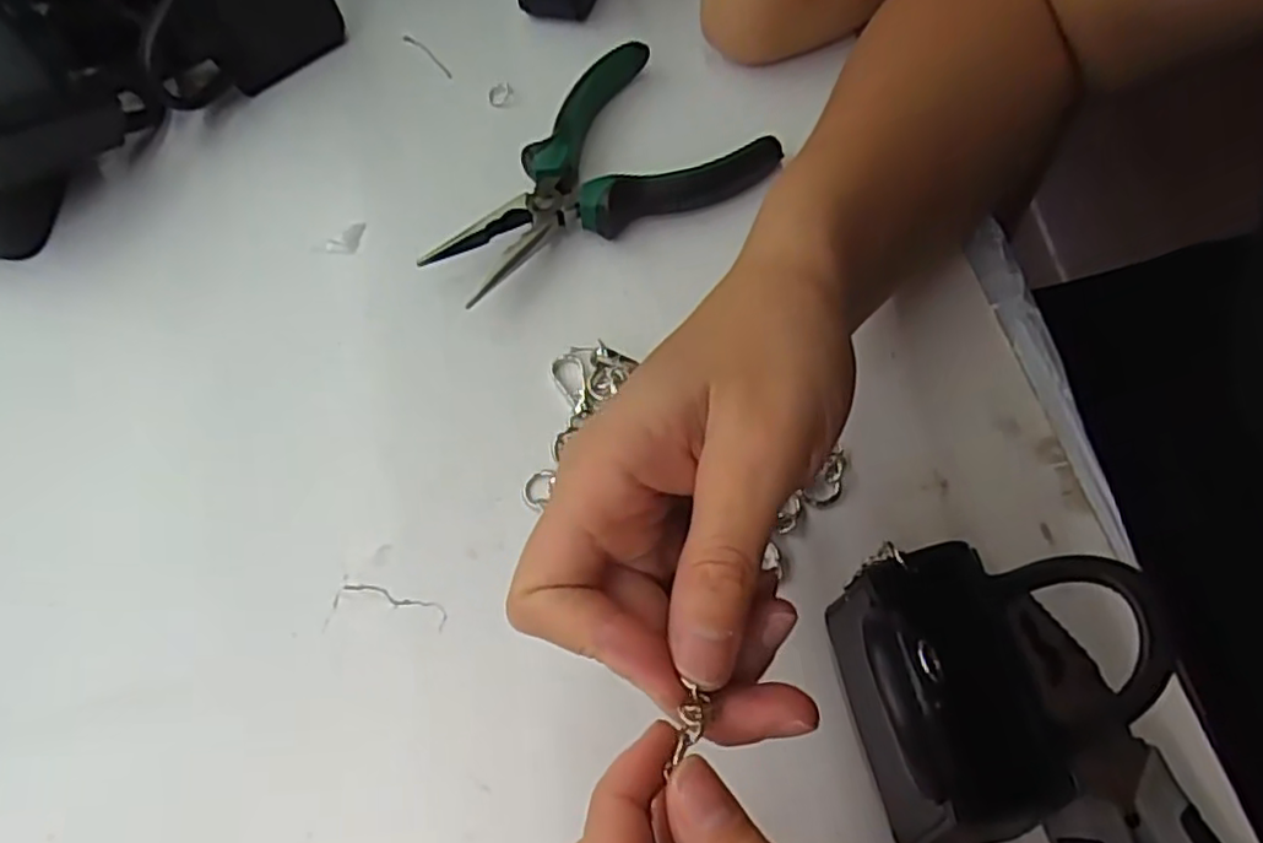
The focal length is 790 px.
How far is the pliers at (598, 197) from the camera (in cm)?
34.1
